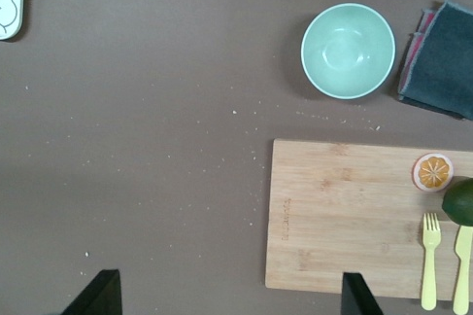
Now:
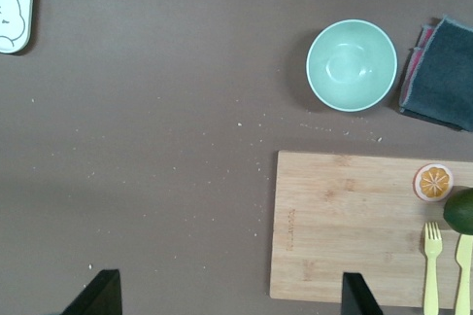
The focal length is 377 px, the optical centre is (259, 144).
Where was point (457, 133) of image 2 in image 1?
[459, 122]
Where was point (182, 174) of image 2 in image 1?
[176, 162]
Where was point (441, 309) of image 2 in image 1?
[439, 301]
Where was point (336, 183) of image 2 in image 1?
[332, 172]
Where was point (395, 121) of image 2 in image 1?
[394, 108]
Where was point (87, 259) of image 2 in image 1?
[84, 246]
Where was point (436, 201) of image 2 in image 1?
[435, 192]
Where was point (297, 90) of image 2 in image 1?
[293, 77]
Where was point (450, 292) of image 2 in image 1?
[448, 283]
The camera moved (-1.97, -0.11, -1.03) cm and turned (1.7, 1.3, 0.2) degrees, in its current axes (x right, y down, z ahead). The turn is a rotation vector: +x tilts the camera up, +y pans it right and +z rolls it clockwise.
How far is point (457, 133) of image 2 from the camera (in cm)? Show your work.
In image 1: (459, 122)
Lens distortion: small
Without the rotation = (459, 122) rotated by (-1.7, -1.3, -0.2) degrees = (448, 133)
Parallax in x = 448 - 457 = -9 px, too small to triangulate
Estimated depth ≈ 55.7 cm
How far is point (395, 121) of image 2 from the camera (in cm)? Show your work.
In image 1: (394, 108)
Lens distortion: small
Without the rotation = (394, 108) rotated by (-1.7, -1.3, -0.2) degrees = (384, 119)
Parallax in x = 384 - 395 = -11 px
Pixels from centre = 384 - 259 = 125 px
Depth = (focal length · move right - pixels from centre · move ahead) / parallax = (377 · (-1.97) - 125 · (-1.03)) / (-11) = (-742.69 - (-128.75)) / (-11) = -613.94 / (-11) = 55.8 cm
